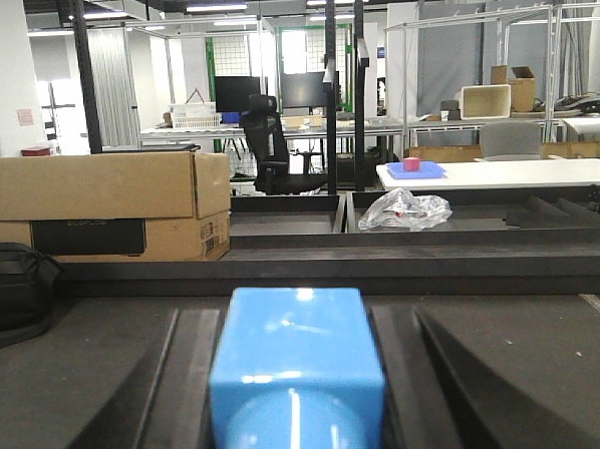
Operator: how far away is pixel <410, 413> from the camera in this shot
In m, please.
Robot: 0.08 m.
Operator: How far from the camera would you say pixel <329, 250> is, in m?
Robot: 1.16 m.
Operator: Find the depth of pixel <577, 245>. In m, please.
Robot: 1.13 m.
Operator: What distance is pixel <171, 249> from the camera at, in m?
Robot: 1.00 m.
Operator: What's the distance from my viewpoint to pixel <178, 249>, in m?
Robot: 1.00 m.
